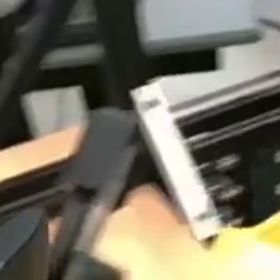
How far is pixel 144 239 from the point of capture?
479 mm

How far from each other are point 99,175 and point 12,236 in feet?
0.34

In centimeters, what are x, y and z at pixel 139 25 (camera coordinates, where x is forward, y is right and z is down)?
(48.4, -0.1, -10.2)

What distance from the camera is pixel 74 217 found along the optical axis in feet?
0.68

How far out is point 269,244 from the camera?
194 mm

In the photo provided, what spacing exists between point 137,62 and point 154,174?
116mm

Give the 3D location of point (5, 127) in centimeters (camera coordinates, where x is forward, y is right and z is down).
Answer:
(47.7, -11.9, -1.1)

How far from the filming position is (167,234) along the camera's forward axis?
47.9 centimetres

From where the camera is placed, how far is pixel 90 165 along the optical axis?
19.8cm

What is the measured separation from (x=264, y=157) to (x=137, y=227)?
177 mm

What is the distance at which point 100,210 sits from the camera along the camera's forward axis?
212 mm

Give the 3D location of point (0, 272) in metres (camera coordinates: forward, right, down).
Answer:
(0.079, -0.021, 0.020)

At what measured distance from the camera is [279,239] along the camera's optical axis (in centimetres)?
19.8

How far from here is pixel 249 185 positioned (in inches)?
23.64

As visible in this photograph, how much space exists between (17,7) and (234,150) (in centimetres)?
37.9

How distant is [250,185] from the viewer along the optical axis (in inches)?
23.56
